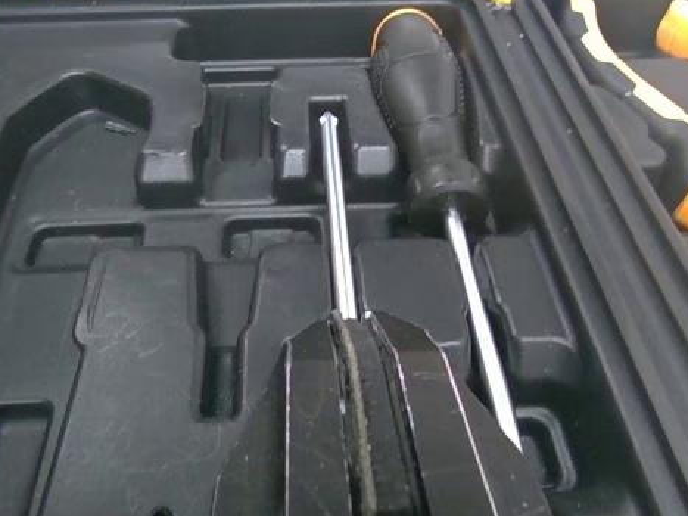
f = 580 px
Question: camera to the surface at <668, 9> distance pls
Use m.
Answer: Estimated at 0.192 m.

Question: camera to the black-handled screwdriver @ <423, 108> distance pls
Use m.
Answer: Estimated at 0.152 m.

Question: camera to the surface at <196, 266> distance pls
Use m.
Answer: Estimated at 0.123 m.

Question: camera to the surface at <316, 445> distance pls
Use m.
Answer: Estimated at 0.065 m.

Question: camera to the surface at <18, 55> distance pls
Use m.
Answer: Estimated at 0.173 m.

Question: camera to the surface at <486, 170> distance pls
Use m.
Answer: Estimated at 0.148 m.

